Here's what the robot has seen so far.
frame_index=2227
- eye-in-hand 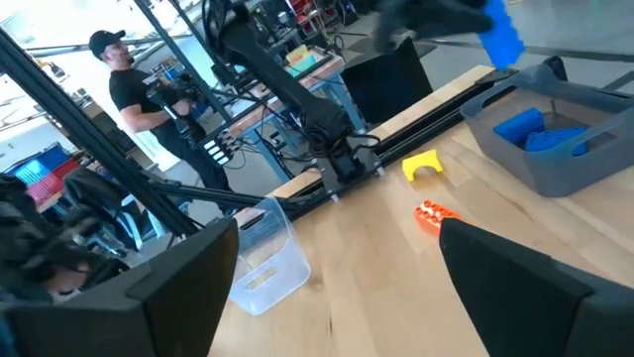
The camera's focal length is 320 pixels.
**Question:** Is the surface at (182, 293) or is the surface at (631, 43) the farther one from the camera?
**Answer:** The surface at (631, 43)

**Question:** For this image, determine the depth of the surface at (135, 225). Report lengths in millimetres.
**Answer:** 2203 mm

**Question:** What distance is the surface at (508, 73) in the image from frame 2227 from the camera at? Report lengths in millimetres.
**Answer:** 631 mm

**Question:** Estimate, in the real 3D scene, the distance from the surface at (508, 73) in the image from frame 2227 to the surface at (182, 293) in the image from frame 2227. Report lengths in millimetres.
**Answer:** 735 mm

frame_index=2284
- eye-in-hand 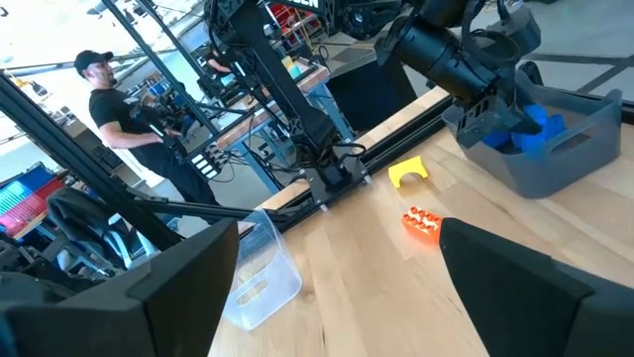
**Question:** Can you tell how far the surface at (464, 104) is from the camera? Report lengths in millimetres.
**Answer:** 400 mm

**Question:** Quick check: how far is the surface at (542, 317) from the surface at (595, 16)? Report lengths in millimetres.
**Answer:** 3280 mm

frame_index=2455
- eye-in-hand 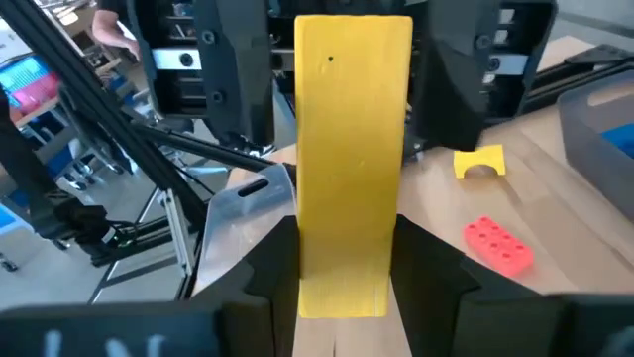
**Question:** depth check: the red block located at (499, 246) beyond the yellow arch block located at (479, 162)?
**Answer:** No

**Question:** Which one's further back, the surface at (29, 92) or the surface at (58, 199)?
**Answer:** The surface at (29, 92)

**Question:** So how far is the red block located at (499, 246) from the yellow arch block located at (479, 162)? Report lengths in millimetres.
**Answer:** 138 mm

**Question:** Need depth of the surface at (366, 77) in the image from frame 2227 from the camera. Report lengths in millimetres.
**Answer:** 2597 mm

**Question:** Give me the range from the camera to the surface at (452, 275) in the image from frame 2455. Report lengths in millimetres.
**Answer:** 67 mm

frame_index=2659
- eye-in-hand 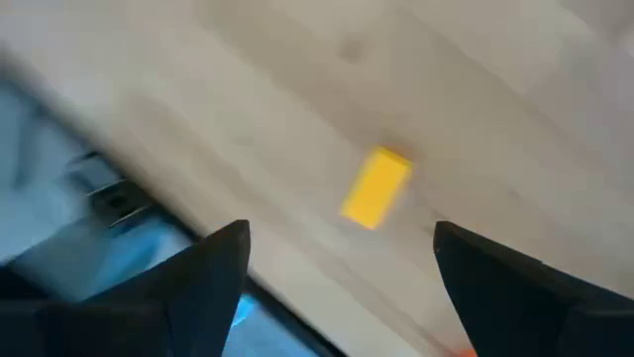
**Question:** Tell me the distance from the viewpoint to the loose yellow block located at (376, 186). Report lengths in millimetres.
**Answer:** 242 mm

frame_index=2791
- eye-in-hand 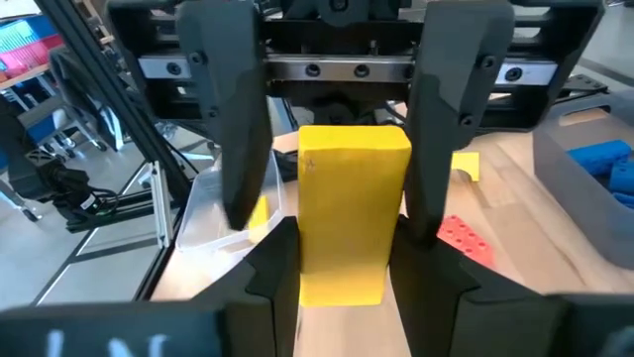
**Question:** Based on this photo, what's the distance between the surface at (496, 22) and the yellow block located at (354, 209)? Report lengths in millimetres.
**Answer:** 76 mm

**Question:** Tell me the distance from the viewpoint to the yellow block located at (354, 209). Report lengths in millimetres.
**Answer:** 91 mm

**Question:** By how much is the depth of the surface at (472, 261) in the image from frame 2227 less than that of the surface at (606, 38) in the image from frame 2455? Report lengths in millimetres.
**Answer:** 1947 mm

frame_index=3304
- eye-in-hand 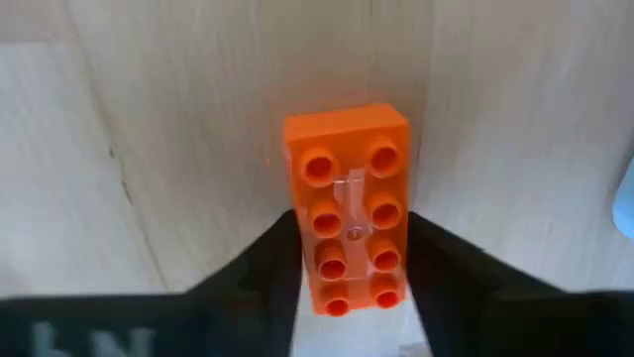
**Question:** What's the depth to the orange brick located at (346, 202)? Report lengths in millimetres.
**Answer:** 86 mm

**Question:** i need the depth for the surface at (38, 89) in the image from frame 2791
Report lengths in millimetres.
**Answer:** 3001 mm

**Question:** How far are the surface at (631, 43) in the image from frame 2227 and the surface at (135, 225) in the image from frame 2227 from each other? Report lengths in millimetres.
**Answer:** 3405 mm

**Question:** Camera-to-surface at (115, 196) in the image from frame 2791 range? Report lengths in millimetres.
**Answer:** 689 mm

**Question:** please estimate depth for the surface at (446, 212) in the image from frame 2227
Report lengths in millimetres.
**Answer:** 440 mm

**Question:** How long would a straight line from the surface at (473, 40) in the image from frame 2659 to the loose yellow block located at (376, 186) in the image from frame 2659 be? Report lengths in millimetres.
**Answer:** 116 mm

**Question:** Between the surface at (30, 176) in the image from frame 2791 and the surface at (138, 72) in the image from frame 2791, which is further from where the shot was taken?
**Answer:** The surface at (30, 176) in the image from frame 2791

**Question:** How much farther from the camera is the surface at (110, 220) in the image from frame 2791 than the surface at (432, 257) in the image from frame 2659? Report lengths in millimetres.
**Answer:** 392 mm

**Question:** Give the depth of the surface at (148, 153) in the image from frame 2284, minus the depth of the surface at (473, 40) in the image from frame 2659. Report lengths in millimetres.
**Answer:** 1805 mm

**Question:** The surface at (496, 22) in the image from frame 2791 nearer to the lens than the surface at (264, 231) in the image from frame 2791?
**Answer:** Yes

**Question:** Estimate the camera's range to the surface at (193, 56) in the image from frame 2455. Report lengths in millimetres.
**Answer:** 137 mm

